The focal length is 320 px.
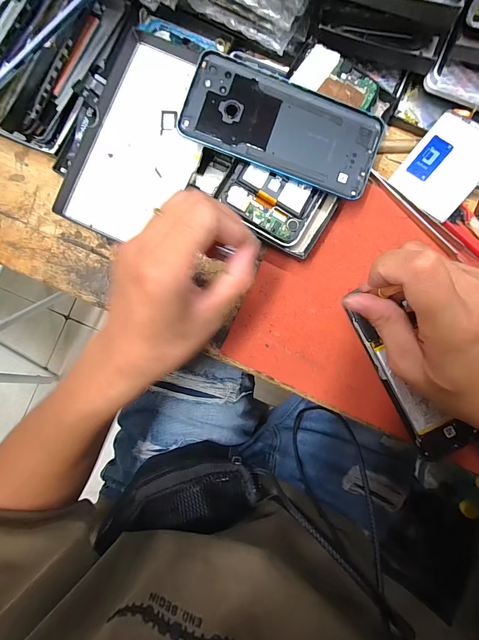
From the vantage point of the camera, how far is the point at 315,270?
0.29 m

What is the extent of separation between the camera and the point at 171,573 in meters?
0.24

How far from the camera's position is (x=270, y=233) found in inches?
10.63

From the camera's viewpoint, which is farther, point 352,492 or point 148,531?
point 352,492

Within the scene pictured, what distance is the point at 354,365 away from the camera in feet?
0.96

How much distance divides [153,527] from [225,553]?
0.260 ft

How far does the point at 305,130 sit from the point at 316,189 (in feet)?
0.16

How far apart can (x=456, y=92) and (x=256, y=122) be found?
167mm

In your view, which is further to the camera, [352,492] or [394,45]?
[352,492]

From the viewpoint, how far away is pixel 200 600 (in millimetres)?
235

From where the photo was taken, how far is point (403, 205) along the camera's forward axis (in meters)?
0.29

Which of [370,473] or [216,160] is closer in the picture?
[216,160]

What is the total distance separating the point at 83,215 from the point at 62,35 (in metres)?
0.16

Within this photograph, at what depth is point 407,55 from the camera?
26.1 centimetres

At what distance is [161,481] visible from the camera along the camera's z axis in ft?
1.03

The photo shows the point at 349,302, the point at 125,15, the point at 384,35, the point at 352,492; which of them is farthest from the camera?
the point at 352,492

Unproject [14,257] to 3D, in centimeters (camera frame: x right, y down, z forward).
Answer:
(-21.7, -6.1, 30.8)

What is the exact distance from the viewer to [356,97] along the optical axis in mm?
263

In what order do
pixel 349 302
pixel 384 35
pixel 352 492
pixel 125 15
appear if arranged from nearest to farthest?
pixel 349 302 < pixel 384 35 < pixel 125 15 < pixel 352 492

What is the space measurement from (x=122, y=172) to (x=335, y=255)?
0.21 metres

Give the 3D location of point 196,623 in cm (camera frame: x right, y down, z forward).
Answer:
(-2.8, 19.8, 22.3)

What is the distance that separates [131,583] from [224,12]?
46.6cm

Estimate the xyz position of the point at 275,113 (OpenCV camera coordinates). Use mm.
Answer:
(31, -175, 258)
